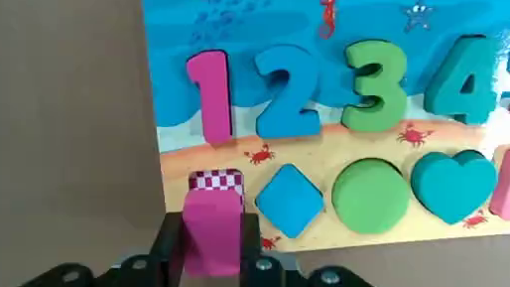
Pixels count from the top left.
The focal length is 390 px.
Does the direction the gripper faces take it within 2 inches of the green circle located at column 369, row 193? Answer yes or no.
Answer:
No.
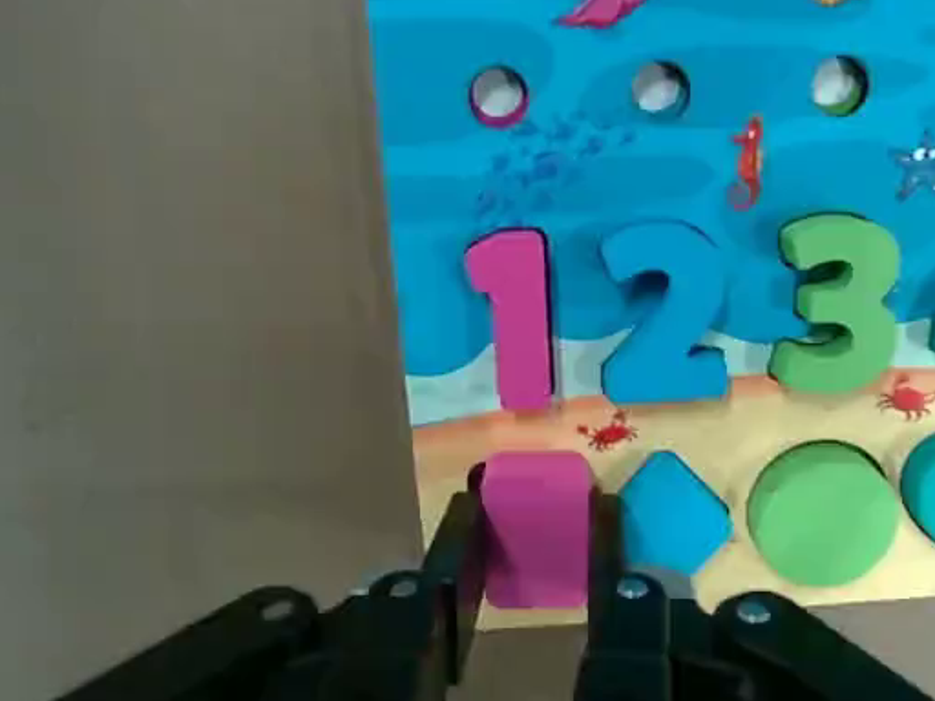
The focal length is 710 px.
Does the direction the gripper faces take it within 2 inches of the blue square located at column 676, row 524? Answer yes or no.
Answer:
Yes.
